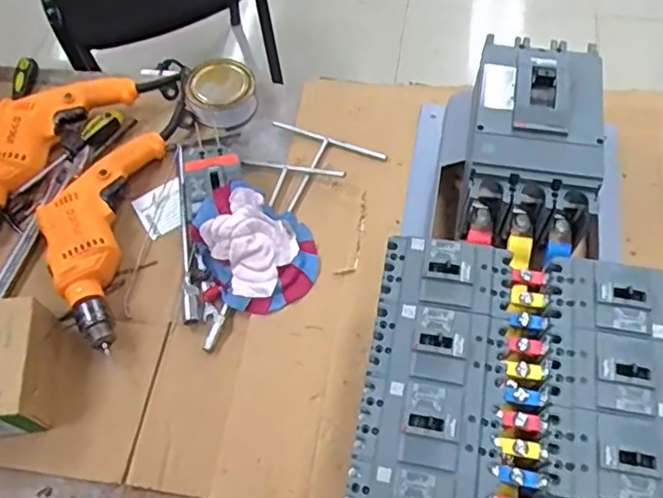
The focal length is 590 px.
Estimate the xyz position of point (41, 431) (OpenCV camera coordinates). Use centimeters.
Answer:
(-34.8, 21.9, 70.9)

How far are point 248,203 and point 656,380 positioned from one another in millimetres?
489

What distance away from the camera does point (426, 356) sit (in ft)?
1.788

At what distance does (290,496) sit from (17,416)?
321 mm

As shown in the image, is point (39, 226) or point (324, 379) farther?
point (39, 226)

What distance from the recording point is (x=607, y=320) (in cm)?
55.2

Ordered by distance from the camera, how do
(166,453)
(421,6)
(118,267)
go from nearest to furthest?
(166,453)
(118,267)
(421,6)

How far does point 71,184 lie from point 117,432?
0.350 m

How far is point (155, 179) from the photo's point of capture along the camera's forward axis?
2.843 ft

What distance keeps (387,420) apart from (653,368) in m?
0.243

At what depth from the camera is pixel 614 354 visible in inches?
21.10

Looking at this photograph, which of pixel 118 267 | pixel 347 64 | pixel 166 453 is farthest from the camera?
pixel 347 64

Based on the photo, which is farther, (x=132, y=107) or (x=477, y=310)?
(x=132, y=107)

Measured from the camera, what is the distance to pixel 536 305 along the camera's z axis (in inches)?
23.48

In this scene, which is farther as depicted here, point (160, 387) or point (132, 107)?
point (132, 107)

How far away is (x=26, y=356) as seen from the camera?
684 mm

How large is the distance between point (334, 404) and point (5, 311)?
41.0cm

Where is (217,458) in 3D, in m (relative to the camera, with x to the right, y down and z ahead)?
(-0.130, 0.237, 0.670)

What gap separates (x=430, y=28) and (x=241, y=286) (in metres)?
1.666

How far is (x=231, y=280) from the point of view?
2.498 feet

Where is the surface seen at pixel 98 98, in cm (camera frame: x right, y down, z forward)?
(-35.5, -22.9, 90.0)

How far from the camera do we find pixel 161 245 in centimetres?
82.7

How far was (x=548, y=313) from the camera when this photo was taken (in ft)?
1.898
